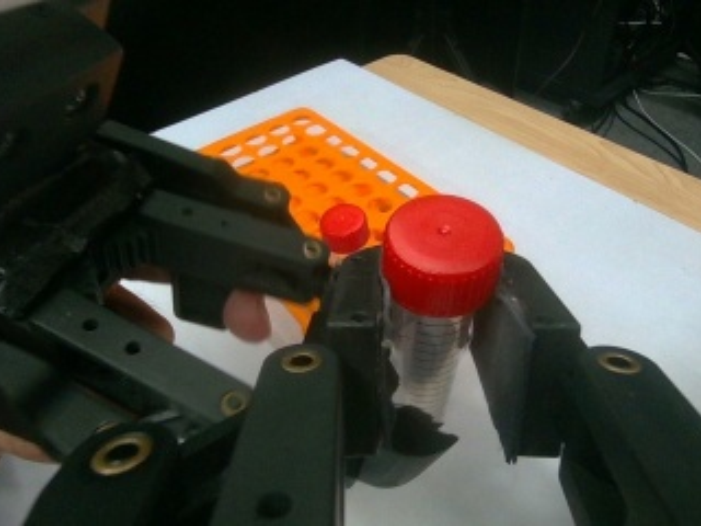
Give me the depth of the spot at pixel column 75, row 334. 10.0cm.
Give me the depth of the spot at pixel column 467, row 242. 6.9cm.
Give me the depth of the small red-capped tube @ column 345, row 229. 19.8cm.
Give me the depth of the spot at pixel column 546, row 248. 34.3cm.
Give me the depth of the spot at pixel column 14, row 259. 11.0cm.
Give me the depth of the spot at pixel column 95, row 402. 9.8cm.
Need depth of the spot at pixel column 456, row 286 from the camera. 6.7cm.
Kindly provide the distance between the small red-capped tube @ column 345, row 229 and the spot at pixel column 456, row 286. 13.3cm.
